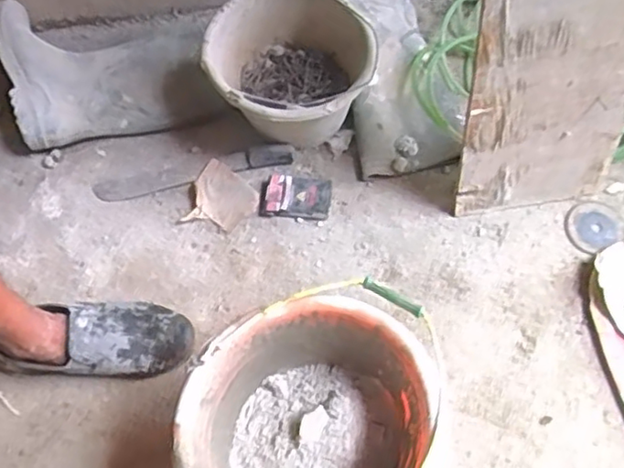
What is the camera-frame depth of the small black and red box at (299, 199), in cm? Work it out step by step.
Edge pixels: (261, 193), (331, 200)
Actual span across the view ≈ 10.9 cm
Span in pixels = √((331 - 261)² + (200 - 193)²) = 70 px
Focal length ≈ 640 px
Depth = focal length · actual span / span in pixels = 640 · 10.9 / 70 = 99.7 cm
